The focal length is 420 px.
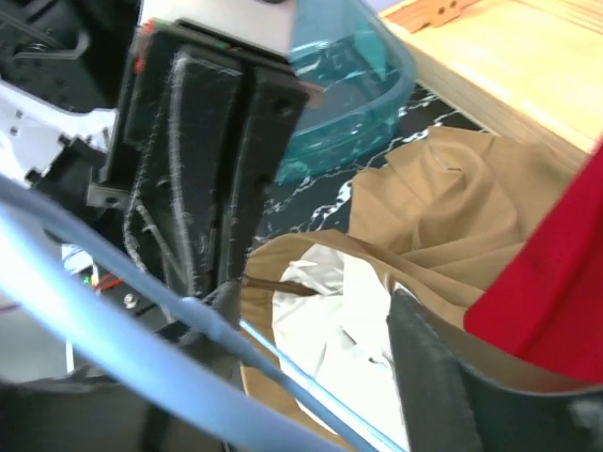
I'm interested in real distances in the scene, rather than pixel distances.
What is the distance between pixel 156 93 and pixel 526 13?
25.42 inches

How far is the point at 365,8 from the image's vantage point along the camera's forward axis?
1.934 feet

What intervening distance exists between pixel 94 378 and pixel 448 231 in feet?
1.157

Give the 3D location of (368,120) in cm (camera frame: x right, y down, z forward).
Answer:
(7.0, -11.0, 43.9)

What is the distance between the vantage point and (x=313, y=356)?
13.07 inches

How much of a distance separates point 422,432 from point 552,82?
1.759 feet

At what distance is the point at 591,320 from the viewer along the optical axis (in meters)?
0.174

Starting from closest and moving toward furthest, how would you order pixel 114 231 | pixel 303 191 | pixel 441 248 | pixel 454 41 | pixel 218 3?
pixel 218 3 < pixel 441 248 < pixel 114 231 < pixel 303 191 < pixel 454 41

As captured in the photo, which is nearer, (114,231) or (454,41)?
(114,231)

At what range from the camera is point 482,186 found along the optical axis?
0.394 metres

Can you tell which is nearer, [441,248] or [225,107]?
[225,107]

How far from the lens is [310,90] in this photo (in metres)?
0.172

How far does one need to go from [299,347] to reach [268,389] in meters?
0.045

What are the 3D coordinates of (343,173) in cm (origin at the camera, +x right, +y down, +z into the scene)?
(5.1, -6.3, 50.6)

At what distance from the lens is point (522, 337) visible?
7.34 inches

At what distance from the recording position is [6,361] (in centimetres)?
46.1

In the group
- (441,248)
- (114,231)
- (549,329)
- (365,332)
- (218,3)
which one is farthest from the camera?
(114,231)

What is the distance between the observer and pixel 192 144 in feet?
0.514

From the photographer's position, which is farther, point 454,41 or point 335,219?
point 454,41

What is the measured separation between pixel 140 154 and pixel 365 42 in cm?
50.3

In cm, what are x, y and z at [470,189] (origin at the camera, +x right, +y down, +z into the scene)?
(16.3, -3.5, 39.7)

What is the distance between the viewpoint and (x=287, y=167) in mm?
487

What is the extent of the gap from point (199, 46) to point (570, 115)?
1.516 feet
